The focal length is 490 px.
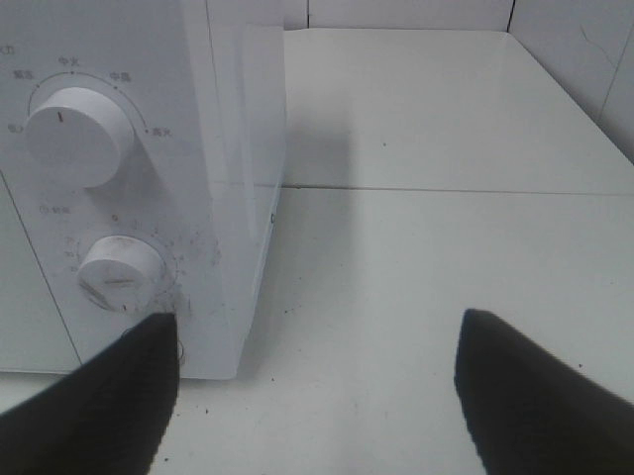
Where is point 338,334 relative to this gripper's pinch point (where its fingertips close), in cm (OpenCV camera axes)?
(1.5, 5.2, 23.3)

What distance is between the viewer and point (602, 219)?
0.476 metres

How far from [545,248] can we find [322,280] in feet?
0.660

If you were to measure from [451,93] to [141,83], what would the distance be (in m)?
0.621

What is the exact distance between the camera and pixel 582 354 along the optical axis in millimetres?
341

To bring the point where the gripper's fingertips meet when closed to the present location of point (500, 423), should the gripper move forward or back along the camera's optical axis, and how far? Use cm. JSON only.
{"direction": "back", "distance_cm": 2.2}

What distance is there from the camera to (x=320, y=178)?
53.3cm

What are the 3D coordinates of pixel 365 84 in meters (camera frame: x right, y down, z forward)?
(0.075, -0.207, 0.768)

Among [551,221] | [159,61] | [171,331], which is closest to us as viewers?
[171,331]

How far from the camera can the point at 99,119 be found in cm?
19.1

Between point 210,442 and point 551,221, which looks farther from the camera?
point 551,221

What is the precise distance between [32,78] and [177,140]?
2.33 inches

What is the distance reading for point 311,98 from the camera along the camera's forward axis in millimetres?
721

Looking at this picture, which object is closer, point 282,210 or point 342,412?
point 342,412

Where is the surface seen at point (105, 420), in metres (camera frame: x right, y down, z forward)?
(-0.034, 0.033, 0.082)

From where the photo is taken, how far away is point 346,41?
0.963m

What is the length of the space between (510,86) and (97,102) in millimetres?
701

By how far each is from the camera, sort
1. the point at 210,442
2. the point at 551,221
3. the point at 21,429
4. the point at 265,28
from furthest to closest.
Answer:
the point at 551,221
the point at 265,28
the point at 210,442
the point at 21,429

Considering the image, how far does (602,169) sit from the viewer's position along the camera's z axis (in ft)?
1.817

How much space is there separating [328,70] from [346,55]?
3.45 inches

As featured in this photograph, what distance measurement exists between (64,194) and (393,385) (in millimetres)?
222

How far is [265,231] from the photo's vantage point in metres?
0.393

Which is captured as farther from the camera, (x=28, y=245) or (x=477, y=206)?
(x=477, y=206)

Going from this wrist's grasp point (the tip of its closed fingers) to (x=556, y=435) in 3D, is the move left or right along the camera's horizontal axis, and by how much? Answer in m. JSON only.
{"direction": "right", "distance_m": 0.037}

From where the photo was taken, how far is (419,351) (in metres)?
0.341

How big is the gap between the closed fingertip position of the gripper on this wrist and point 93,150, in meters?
0.129

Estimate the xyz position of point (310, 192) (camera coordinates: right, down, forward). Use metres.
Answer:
(-0.006, -0.026, 0.510)
